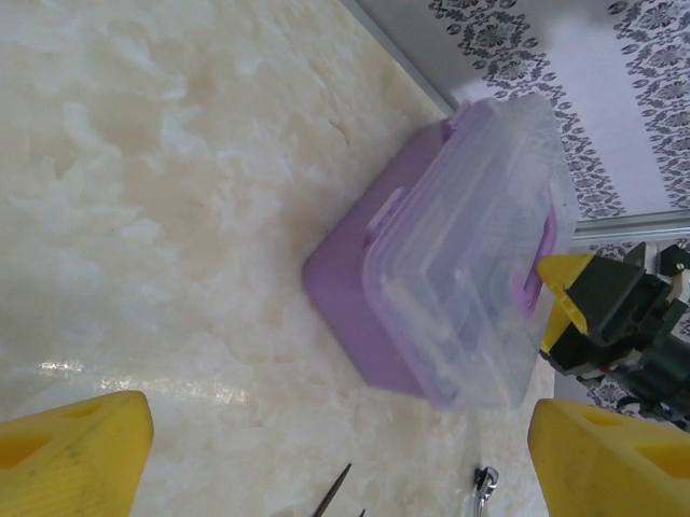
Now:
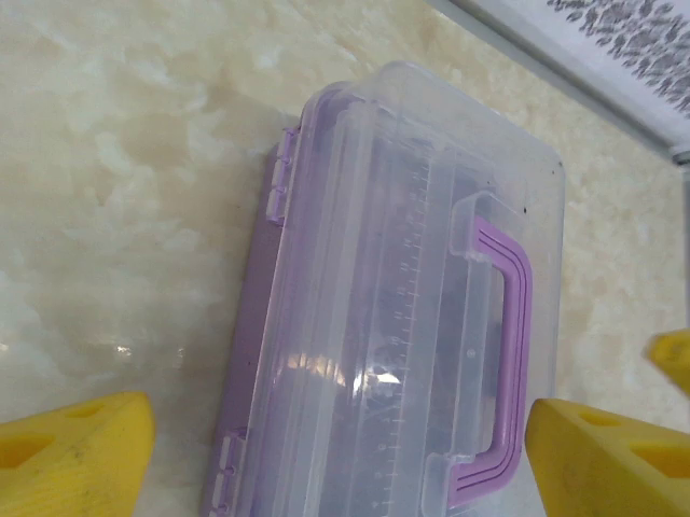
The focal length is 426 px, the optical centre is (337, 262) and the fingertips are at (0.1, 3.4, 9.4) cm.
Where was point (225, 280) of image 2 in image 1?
[180, 279]
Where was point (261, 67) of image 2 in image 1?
[241, 73]
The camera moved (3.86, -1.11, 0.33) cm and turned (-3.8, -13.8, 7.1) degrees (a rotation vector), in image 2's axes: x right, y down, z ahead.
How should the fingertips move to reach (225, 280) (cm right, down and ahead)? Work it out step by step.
In image 1: (180, 279)
Lens distortion: small
Corrected for the turn = (180, 279) rotated by (3.8, 13.8, -7.1) degrees = (290, 263)
Disparity in x = 290 - 225 = 65 px
Pixels from centre = 290 - 337 = -47 px
Depth = (focal length * move right - pixels from centre * move ahead) / disparity = (426 * 3.86 - (-47) * 0.33) / 65 = (1644.36 - (-15.51)) / 65 = 1659.87 / 65 = 25.5 cm
Right of the camera = (x - centre x) * depth / focal length = (225 - 337) * 25.5 / 426 = -6.7 cm
Down from the camera = (y - centre y) * depth / focal length = (280 - 262) * 25.5 / 426 = 1.1 cm
From the fingertips = (right, down, depth) - fingertips = (-6.7, 1.1, 25.5) - (0.1, 3.4, 9.4) = (-6.8, -2.3, 16.1) cm
Is that point where the fingertips would close? no
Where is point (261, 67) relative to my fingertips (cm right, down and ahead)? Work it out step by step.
In image 1: (241, 73)
Lens distortion: small
Corrected for the turn = (241, 73) rotated by (3.8, 13.8, -7.1) degrees = (319, 52)
Disparity in x = 319 - 261 = 58 px
Pixels from centre = 319 - 337 = -18 px
Depth = (focal length * move right - pixels from centre * move ahead) / disparity = (426 * 3.86 - (-18) * 0.33) / 58 = (1644.36 - (-5.94)) / 58 = 1650.3 / 58 = 28.5 cm
Right of the camera = (x - centre x) * depth / focal length = (261 - 337) * 28.5 / 426 = -5.1 cm
Down from the camera = (y - centre y) * depth / focal length = (67 - 262) * 28.5 / 426 = -13.0 cm
From the fingertips = (right, down, depth) - fingertips = (-5.1, -13.0, 28.5) - (0.1, 3.4, 9.4) = (-5.2, -16.4, 19.1) cm
Is that point where the fingertips would close? no
